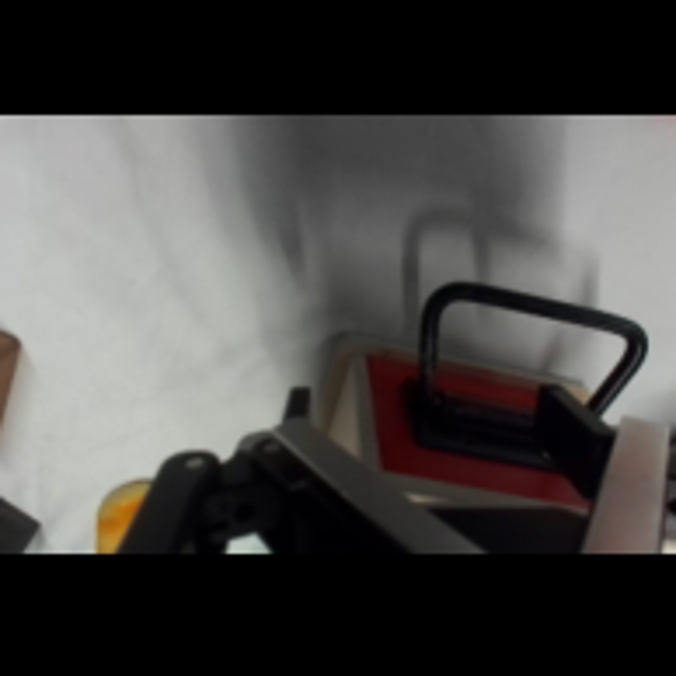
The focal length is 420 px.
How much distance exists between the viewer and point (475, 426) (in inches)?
7.20

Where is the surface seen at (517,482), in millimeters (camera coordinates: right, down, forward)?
(72, 58, 169)

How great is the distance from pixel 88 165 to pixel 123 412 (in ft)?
0.462

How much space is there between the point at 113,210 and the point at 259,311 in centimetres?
8.3

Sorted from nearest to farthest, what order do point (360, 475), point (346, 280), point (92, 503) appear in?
point (360, 475), point (346, 280), point (92, 503)

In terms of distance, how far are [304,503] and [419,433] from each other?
95 millimetres

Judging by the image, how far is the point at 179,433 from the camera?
264mm

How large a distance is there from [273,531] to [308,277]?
138 millimetres

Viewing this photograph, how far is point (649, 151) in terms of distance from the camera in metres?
0.192

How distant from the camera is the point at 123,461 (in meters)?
0.274

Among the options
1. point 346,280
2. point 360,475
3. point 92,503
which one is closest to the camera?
point 360,475

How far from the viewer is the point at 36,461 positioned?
0.895 feet

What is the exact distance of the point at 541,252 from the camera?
0.701 feet

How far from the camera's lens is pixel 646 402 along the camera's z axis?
0.259m

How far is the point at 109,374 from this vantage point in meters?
0.243

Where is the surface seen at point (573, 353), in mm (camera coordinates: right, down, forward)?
(135, 9, 241)

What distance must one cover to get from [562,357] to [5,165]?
29.7cm

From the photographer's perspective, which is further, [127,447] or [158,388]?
[127,447]

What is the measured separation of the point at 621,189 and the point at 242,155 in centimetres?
17.8

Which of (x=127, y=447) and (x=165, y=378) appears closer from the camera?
(x=165, y=378)

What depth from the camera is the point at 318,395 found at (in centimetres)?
25.2

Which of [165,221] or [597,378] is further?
[597,378]

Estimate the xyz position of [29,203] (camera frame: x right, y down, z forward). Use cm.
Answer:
(-14.4, -6.3, 19.8)
